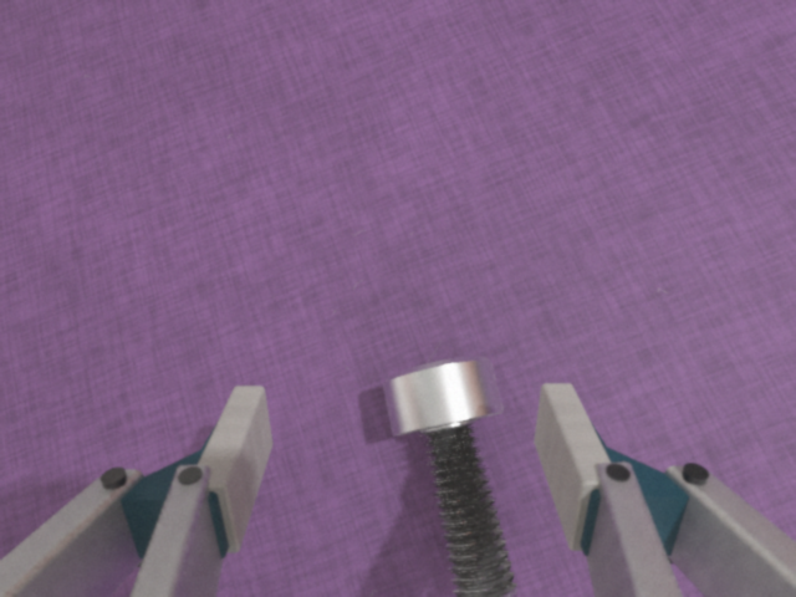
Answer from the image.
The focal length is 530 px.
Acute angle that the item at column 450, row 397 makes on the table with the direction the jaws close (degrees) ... 79
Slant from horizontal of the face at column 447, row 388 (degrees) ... 8
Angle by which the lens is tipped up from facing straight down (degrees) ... 16
